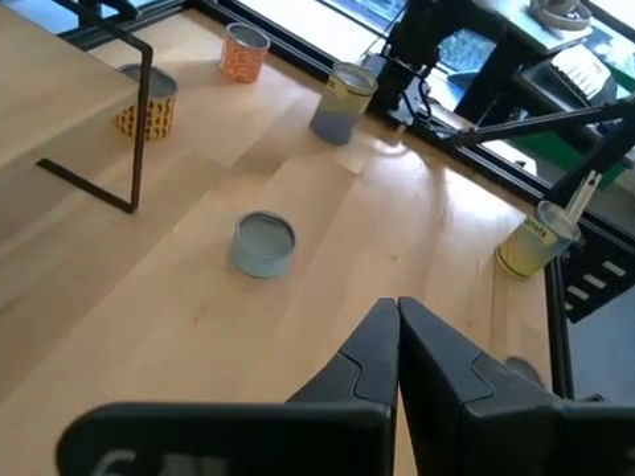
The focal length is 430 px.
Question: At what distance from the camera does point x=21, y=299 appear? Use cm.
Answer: 35.6 centimetres

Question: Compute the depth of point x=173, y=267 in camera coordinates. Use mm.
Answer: 422 millimetres

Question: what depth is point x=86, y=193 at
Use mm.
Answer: 440 millimetres

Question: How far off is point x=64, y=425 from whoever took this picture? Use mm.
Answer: 312 millimetres

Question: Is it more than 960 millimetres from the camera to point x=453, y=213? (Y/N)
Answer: N

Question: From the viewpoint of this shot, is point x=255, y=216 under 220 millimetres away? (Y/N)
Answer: N

